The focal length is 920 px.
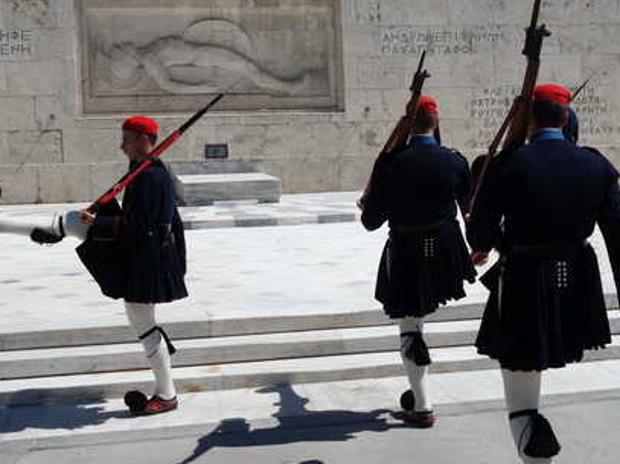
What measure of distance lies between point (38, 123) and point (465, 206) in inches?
474

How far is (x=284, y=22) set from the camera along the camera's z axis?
16.5 m

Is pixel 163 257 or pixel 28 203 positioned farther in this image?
pixel 28 203

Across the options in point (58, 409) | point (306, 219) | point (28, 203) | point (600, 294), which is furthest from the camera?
point (28, 203)

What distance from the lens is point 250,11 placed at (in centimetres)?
1638

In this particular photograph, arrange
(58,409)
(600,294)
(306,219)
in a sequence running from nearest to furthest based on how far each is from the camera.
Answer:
(600,294) < (58,409) < (306,219)

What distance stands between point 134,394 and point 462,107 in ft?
40.9

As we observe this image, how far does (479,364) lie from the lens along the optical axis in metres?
6.40

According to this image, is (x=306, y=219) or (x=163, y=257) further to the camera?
(x=306, y=219)

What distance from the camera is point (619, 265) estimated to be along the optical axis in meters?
3.73

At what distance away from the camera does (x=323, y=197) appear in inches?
622

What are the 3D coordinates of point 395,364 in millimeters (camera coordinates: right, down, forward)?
(583, 905, 6343)

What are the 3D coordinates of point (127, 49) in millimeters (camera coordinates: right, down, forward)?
(-3185, -3187, 16040)

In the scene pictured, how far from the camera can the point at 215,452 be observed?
478cm

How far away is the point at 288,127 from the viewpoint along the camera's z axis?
648 inches

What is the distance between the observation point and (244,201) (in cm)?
1444

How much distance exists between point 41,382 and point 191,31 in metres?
11.1

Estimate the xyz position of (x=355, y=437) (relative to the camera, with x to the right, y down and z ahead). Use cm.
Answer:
(24, 110, 498)

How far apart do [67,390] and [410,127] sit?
2691 mm

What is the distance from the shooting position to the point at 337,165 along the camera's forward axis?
16.7m

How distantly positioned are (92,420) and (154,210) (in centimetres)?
130

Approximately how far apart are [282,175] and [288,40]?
246 cm

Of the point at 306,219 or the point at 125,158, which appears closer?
the point at 306,219
